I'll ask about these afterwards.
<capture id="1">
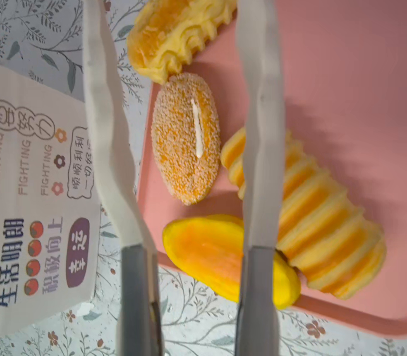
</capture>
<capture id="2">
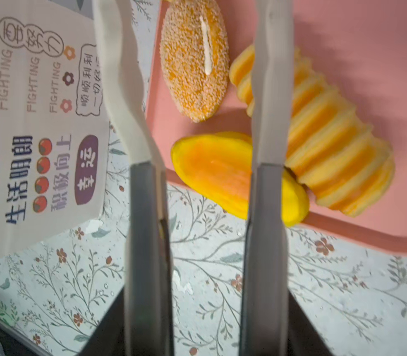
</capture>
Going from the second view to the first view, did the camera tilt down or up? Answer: up
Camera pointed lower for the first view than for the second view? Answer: no
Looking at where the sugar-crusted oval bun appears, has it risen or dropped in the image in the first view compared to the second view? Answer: dropped
